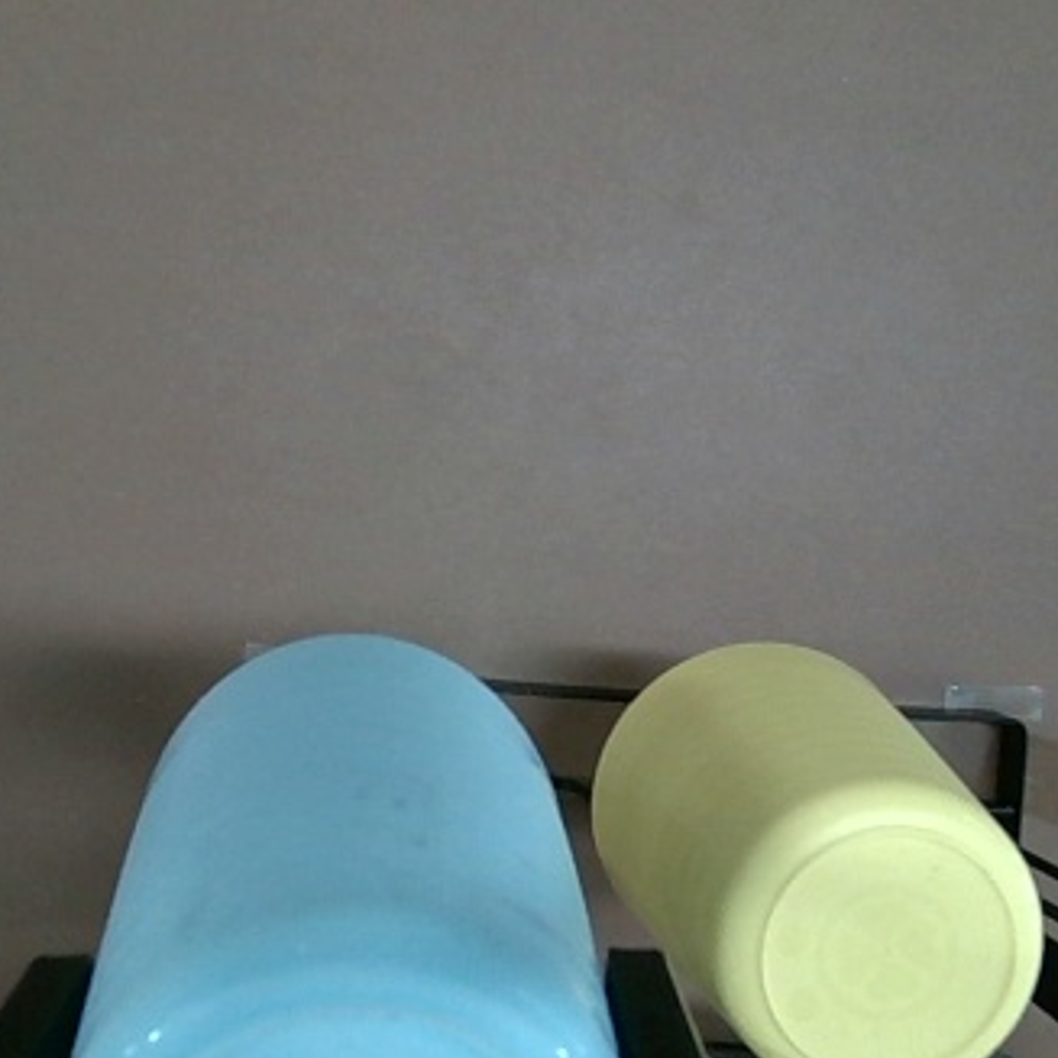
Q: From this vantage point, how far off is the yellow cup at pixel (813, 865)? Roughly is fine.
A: The depth is 22 centimetres.
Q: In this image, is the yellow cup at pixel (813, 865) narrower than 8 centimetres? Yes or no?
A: yes
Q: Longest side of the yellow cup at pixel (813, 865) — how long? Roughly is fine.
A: I'd say 10 centimetres.
